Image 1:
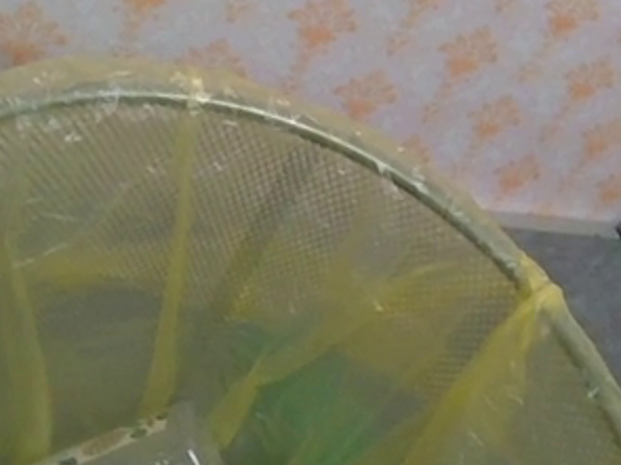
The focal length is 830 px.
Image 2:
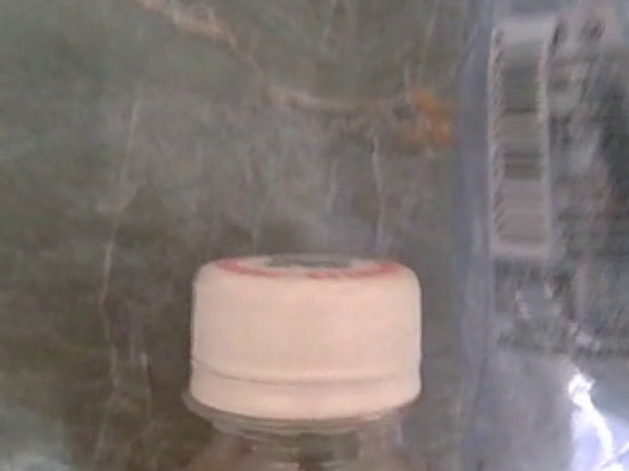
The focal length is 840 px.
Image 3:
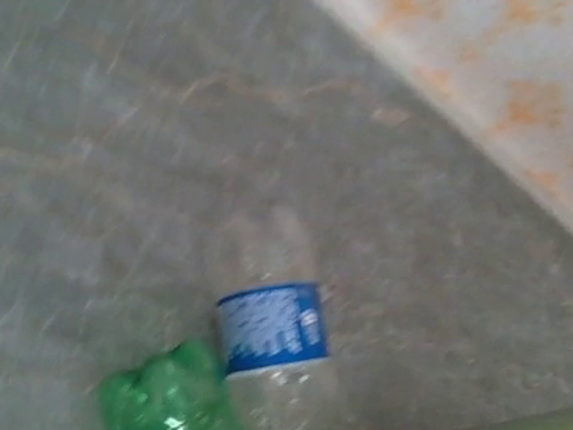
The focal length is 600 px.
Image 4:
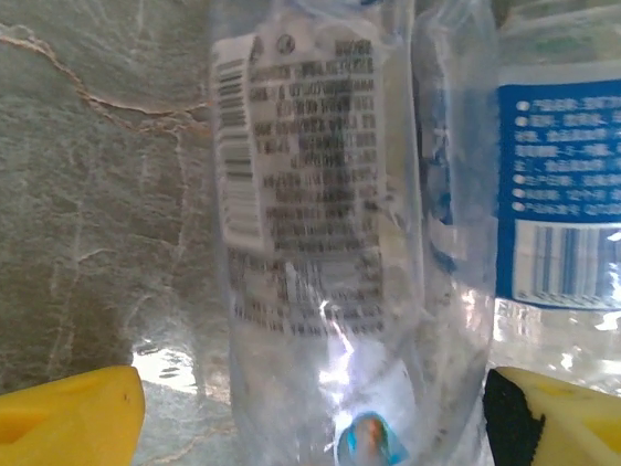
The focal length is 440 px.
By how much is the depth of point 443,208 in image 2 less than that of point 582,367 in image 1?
145 millimeters.
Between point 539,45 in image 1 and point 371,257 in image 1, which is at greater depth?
Point 539,45 in image 1.
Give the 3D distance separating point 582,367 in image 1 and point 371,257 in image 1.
Approx. 92 millimeters.
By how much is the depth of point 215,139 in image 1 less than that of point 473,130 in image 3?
232 millimeters.
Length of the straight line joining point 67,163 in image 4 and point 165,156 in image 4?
Approx. 20 millimeters.
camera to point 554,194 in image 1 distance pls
Approx. 897 millimeters.
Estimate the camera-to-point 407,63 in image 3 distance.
Approx. 543 millimeters.
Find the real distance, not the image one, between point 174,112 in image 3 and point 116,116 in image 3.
Approx. 38 millimeters.
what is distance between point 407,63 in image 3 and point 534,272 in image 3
Approx. 212 millimeters.
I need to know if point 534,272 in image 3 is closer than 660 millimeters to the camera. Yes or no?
Yes.
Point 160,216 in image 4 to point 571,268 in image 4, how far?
Approx. 87 millimeters.
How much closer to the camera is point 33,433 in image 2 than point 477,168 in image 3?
383 millimeters.
